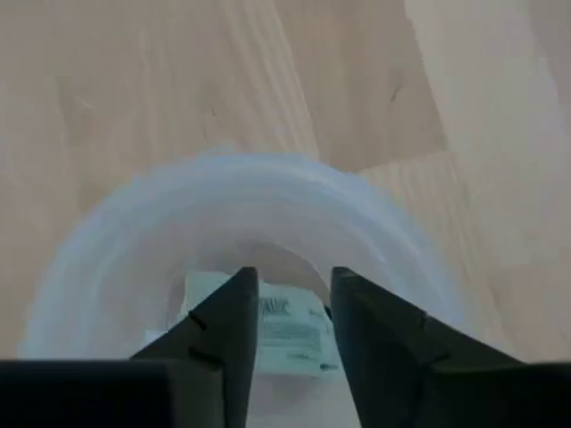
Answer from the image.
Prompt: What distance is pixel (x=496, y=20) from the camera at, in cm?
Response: ~17.0 centimeters

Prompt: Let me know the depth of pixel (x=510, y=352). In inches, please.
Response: ~6.3 inches

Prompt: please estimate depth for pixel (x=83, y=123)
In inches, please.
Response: ~6.2 inches

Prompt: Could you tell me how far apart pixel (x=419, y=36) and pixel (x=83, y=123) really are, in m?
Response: ~0.148 meters

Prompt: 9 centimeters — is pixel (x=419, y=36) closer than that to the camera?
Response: Nope

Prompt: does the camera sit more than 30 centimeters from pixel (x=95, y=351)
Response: Nope

